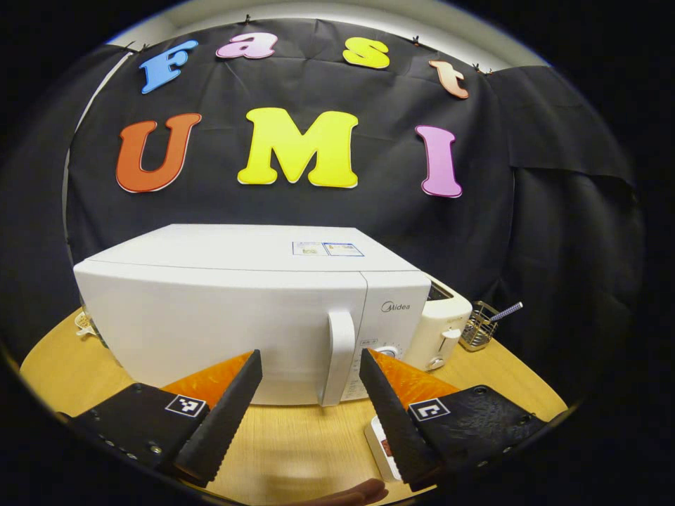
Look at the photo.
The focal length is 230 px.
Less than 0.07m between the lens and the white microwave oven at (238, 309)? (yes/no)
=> no
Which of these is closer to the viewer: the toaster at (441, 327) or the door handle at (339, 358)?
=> The door handle is nearer.
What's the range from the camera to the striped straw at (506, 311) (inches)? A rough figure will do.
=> Its depth is about 14in.
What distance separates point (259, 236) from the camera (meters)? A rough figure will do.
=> The camera is 0.33m from point (259, 236).
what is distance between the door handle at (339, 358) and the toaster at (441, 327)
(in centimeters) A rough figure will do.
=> I'd say 19cm.
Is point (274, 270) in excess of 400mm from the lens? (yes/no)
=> no
